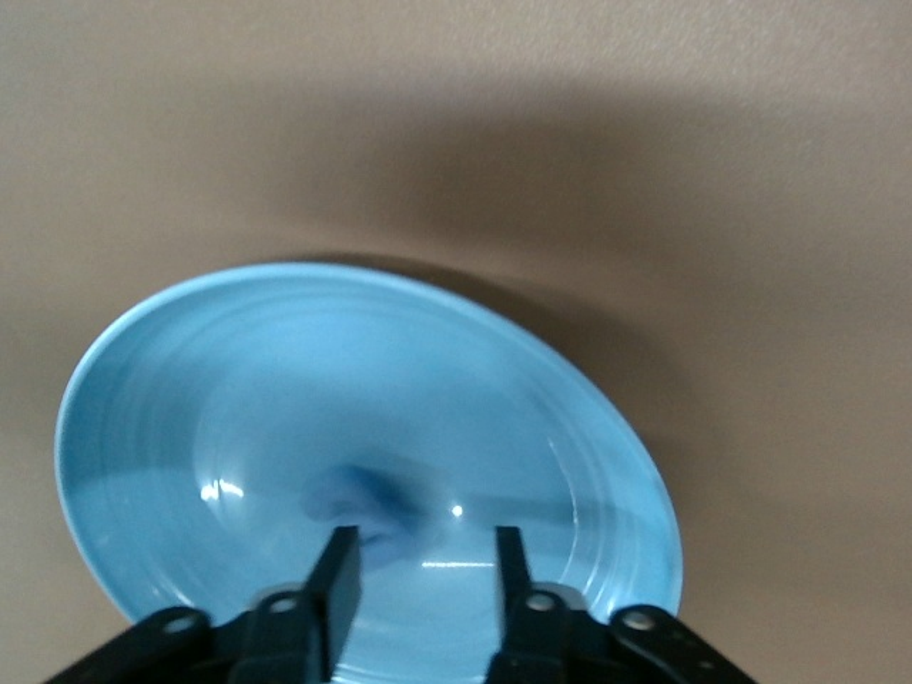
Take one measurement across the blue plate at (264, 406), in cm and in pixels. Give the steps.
Real span ≈ 18.1 cm
Opposite edges: (57, 466), (658, 480)
Apparent span = √((658 - 57)² + (480 - 466)²) = 601 px
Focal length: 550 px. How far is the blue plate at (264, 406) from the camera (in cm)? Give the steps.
Distance = focal length × real span / apparent span = 550 × 18.1 / 601 = 16.6 cm
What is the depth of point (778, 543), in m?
0.18
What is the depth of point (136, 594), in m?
0.20
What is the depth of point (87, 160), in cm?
15.5
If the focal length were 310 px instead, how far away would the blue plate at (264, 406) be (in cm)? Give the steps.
Distance = focal length × real span / apparent span = 310 × 18.1 / 601 = 9.3 cm
